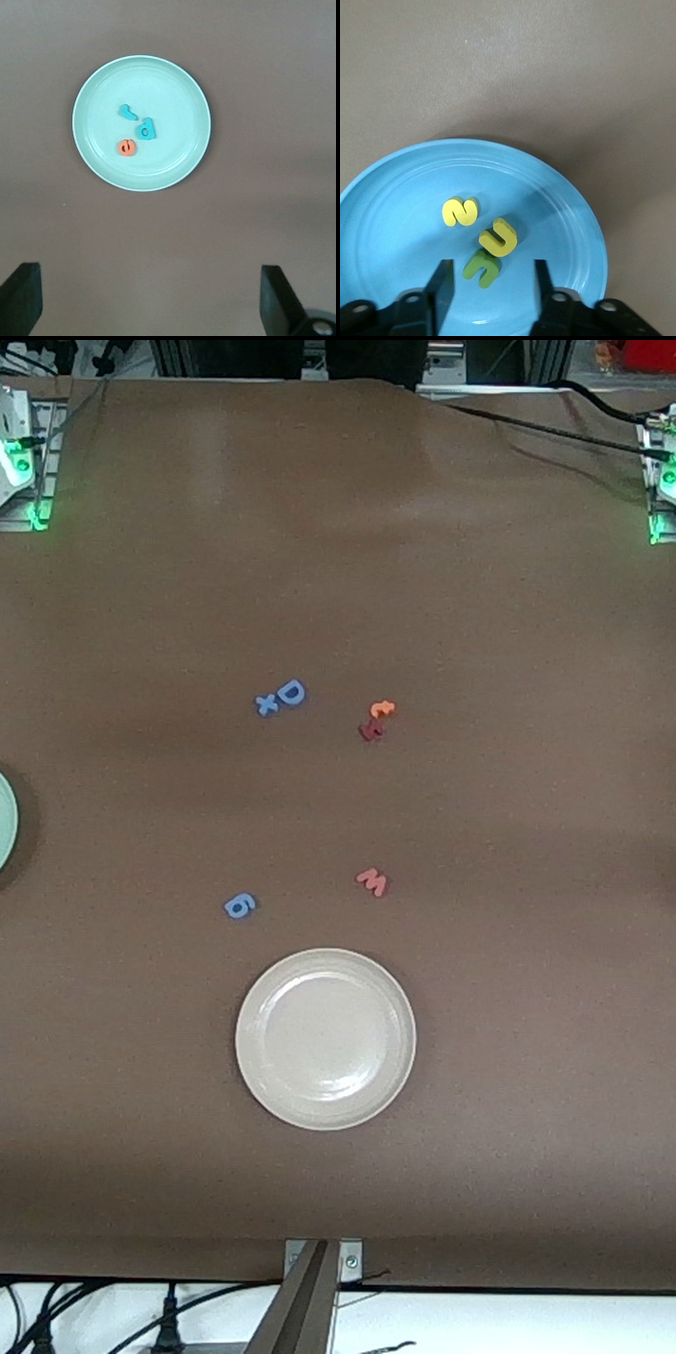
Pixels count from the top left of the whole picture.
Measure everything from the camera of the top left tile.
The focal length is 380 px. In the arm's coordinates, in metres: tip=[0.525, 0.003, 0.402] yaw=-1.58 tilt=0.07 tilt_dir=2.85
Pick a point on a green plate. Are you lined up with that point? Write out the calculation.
Green plate: at (177, 97)
Spot straight below the gripper: (174, 128)
Offset right in the image ≈ 0.005 m
Offset up in the image ≈ 0.045 m
Image right, in the arm's axes = (cos(yaw), sin(yaw)) = (cos(-1.58), sin(-1.58)) = (-0.009, -1.000)
Image up, in the arm's axes = (-sin(yaw), cos(yaw)) = (1.000, -0.009)
Move = offset right * image right + offset up * image up = 0.005 * (-0.009, -1.000) + 0.045 * (1.000, -0.009) = (0.045, -0.005) m
Target = tip + move = (0.525, 0.003) + (0.045, -0.005) = (0.570, -0.002) m
Distance to move = sqrt(0.045^2 + (-0.005)^2) = 0.045 m
Lined up (within 0.02 m)? 0.045 >= 0.02, so no
